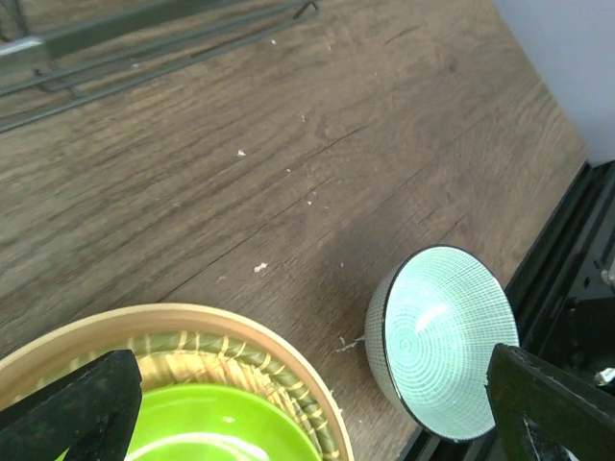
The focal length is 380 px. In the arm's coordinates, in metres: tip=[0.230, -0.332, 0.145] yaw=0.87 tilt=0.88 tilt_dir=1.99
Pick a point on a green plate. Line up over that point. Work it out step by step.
Green plate: pixel (188, 422)
Where the gripper would land: (210, 367)
Gap right in the image ≈ -0.008 m
Gap up in the image ≈ -0.024 m
Image right, in the arm's axes = (cos(yaw), sin(yaw)) = (cos(0.87), sin(0.87)) = (0.645, 0.764)
Image up, in the arm's axes = (-sin(yaw), cos(yaw)) = (-0.764, 0.645)
Move = gap right · image right + gap up · image up = -0.008 · (0.645, 0.764) + (-0.024) · (-0.764, 0.645) = (0.013, -0.022) m
New position = tip + move = (0.230, -0.332) + (0.013, -0.022) = (0.243, -0.354) m
Distance to move = √(0.013² + (-0.022)²) = 0.026 m
Lined up before the move (within 0.02 m)? 0.026 ≥ 0.02, so no
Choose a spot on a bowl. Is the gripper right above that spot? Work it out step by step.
Bowl: pixel (438, 312)
Where the gripper would land: (210, 367)
Gap right in the image ≈ 0.163 m
Gap up in the image ≈ 0.036 m
Image right, in the arm's axes = (cos(yaw), sin(yaw)) = (cos(0.87), sin(0.87)) = (0.645, 0.764)
Image up, in the arm's axes = (-sin(yaw), cos(yaw)) = (-0.764, 0.645)
Move = gap right · image right + gap up · image up = 0.163 · (0.645, 0.764) + 0.036 · (-0.764, 0.645) = (0.078, 0.148) m
New position = tip + move = (0.230, -0.332) + (0.078, 0.148) = (0.308, -0.184) m
Distance to move = √(0.078² + 0.148²) = 0.167 m
Lined up (within 0.02 m)? 0.167 ≥ 0.02, so no
